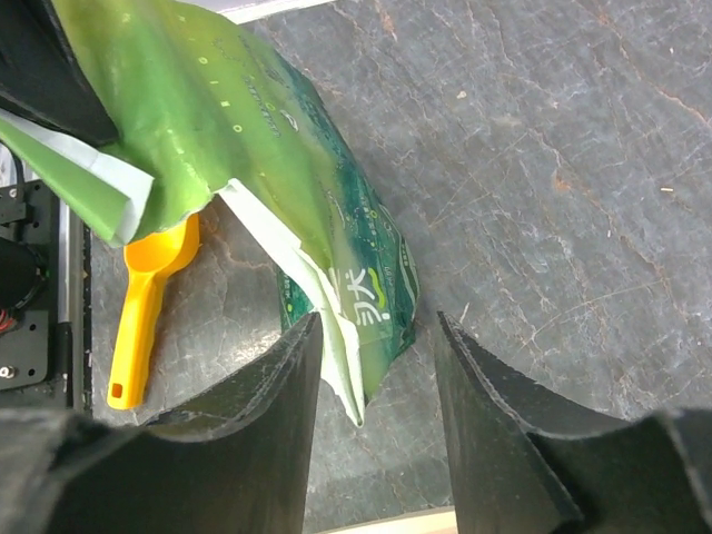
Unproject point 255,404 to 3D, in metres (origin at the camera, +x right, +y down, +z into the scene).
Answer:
(-0.017, 0.023, 0.082)

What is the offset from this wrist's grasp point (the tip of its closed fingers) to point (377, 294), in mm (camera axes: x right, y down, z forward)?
(5, -4, 101)

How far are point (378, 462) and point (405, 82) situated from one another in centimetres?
34.6

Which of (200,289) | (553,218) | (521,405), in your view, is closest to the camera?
(521,405)

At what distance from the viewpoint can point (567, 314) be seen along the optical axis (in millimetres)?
379

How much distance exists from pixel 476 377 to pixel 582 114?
1.354 ft

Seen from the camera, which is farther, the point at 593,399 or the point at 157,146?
the point at 593,399

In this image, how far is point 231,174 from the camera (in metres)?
0.198

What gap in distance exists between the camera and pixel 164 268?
40.5 cm

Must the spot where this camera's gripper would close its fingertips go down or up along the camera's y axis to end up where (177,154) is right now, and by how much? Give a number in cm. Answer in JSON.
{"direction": "up", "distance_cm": 6.3}

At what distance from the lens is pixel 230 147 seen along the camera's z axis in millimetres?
209

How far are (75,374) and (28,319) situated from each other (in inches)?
2.59

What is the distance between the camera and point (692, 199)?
388 mm

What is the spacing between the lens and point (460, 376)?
9.9cm

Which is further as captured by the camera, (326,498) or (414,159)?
(414,159)

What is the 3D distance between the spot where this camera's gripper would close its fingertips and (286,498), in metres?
0.066

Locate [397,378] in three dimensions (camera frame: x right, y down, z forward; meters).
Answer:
(0.034, 0.091, 0.387)

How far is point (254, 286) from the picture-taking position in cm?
43.1

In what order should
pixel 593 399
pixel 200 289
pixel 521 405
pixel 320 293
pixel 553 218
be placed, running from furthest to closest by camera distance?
pixel 200 289, pixel 553 218, pixel 593 399, pixel 320 293, pixel 521 405

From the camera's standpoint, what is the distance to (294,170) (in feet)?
0.751

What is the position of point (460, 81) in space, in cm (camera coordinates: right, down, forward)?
(10.0, -17.8, 45.5)

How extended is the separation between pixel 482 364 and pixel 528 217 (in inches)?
13.24

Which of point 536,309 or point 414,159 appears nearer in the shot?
point 536,309

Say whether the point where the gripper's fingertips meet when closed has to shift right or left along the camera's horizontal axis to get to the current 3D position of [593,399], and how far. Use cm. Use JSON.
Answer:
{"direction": "right", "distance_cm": 17.7}

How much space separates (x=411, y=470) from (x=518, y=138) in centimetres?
30.0

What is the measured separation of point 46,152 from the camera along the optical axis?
176mm

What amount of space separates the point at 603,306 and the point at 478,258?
107 millimetres
